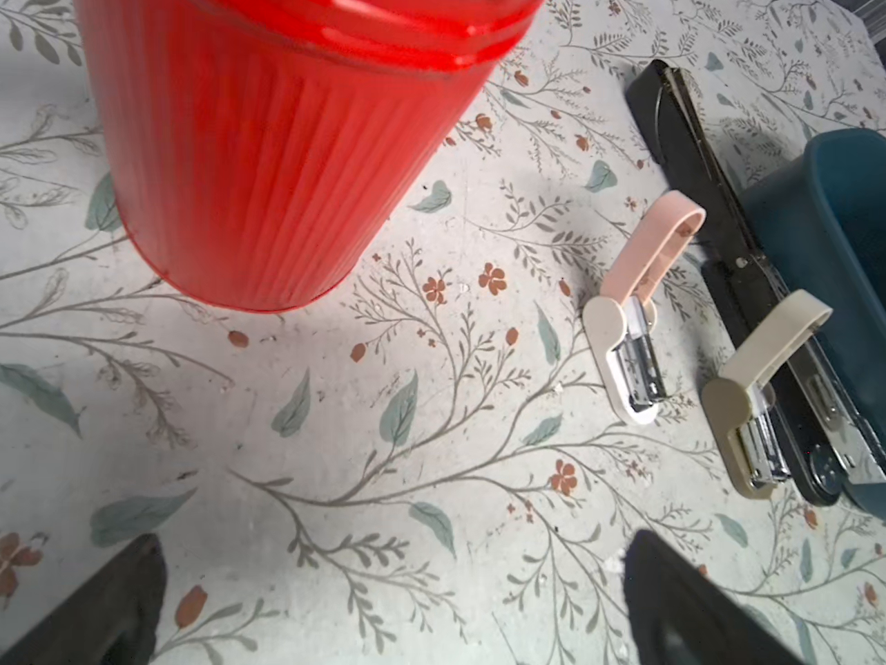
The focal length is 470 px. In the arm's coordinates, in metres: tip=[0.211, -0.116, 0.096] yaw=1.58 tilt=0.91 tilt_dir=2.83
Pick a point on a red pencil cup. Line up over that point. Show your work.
Red pencil cup: at (298, 25)
Spot straight below the gripper: (297, 530)
Offset right in the picture ≈ -0.033 m
Offset up in the picture ≈ 0.071 m
Picture right, in the arm's axes = (cos(yaw), sin(yaw)) = (cos(1.58), sin(1.58)) = (-0.009, 1.000)
Picture up, in the arm's axes = (-sin(yaw), cos(yaw)) = (-1.000, -0.009)
Move = offset right * picture right + offset up * picture up = -0.033 * (-0.009, 1.000) + 0.071 * (-1.000, -0.009) = (-0.071, -0.034) m
Goal = tip + move = (0.211, -0.116) + (-0.071, -0.034) = (0.140, -0.150) m
Length of the move = sqrt((-0.071)^2 + (-0.034)^2) = 0.079 m
Lined up to begin with (within 0.02 m)? 0.079 >= 0.02, so no
